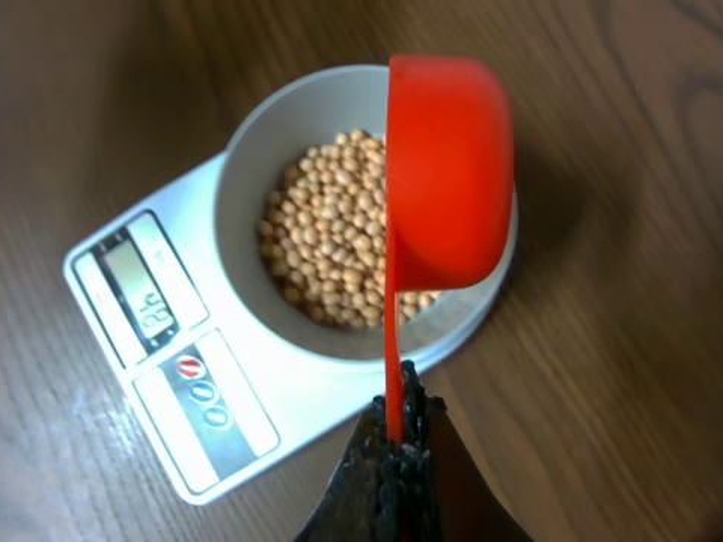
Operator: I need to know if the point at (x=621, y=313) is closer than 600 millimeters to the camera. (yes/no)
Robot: Yes
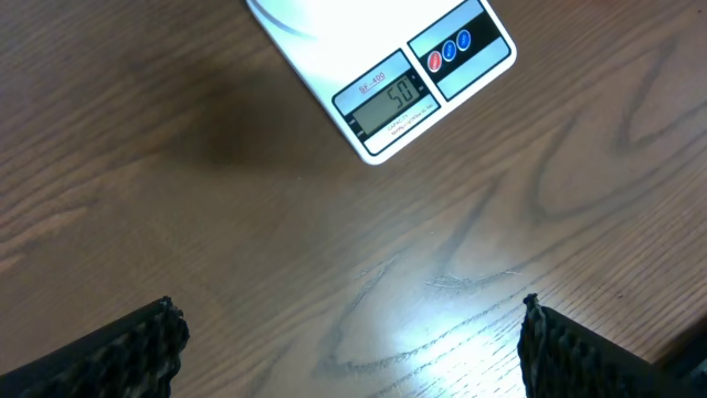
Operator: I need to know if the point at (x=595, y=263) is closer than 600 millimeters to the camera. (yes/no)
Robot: Yes
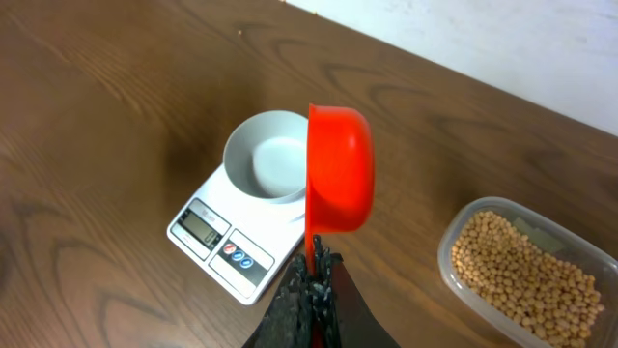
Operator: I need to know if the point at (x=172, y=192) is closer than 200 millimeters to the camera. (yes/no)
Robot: No
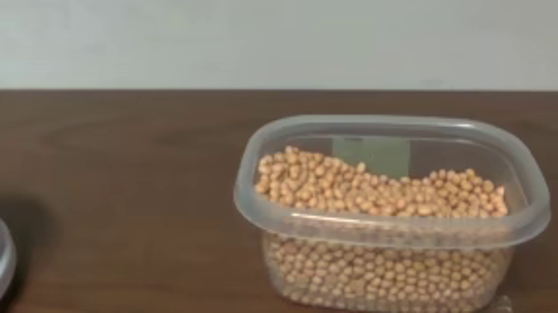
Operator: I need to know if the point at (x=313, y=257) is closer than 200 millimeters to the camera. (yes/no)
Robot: No
